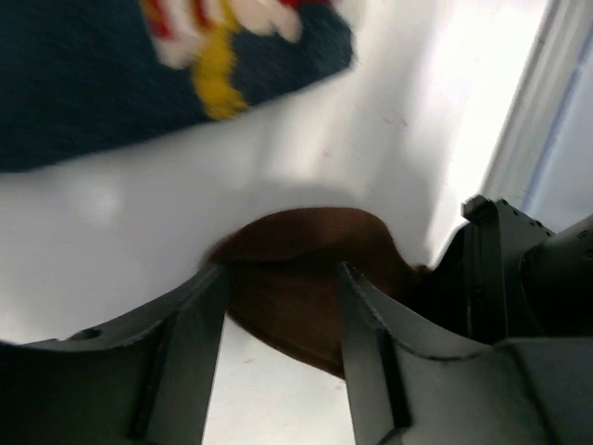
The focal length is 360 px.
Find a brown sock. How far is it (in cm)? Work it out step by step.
Position in the image: (283, 257)
Endpoints: (257, 337), (364, 211)
Size in the image = √((364 − 257)² + (337 − 211)²) = 165 px
Actual size ≈ 8.5 cm
Depth = focal length × actual size / size in the image = 360 × 8.5 / 165 = 18.5 cm
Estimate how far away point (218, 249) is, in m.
0.150
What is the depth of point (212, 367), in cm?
12.7
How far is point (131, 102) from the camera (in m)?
0.111
